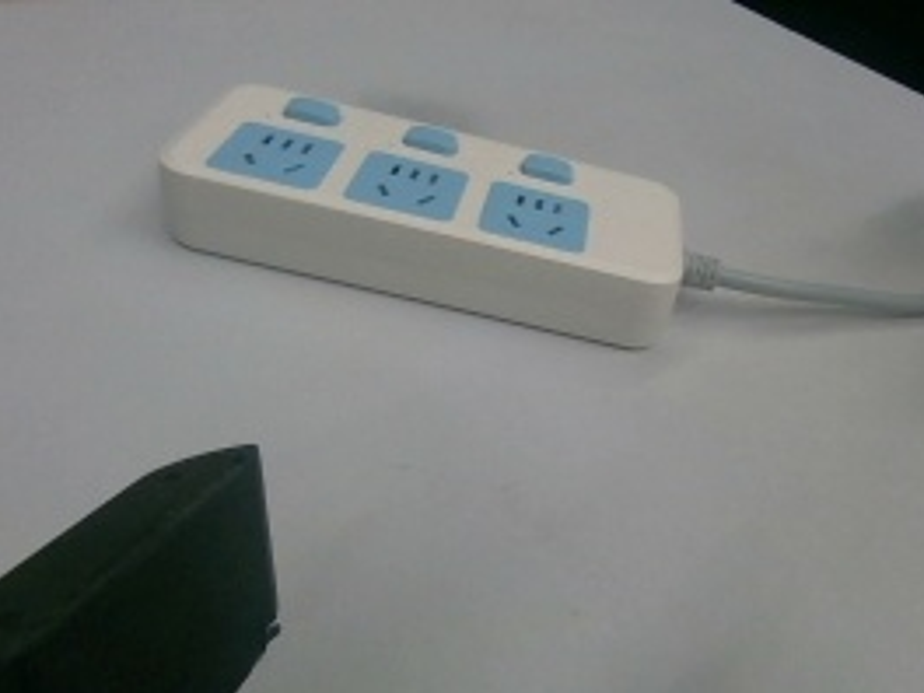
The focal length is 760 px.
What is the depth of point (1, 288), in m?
0.217
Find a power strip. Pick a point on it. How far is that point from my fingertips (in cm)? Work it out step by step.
Where the fingertips would meet: at (635, 470), depth ~ 11.4 cm
Power strip: at (320, 187), depth ~ 23.5 cm
Ahead = object depth - fingertip depth = 23.5 - 11.4 = 12.1 cm
Right of the fingertips ~ -8.7 cm
Down from the fingertips ~ -8.0 cm
Total distance = sqrt(ahead**2 + right**2 + down**2) = sqrt(12.1**2 + (-8.7)**2 + (-8.0)**2) = 16.9 cm
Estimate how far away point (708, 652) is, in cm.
18.1
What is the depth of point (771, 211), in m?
0.356
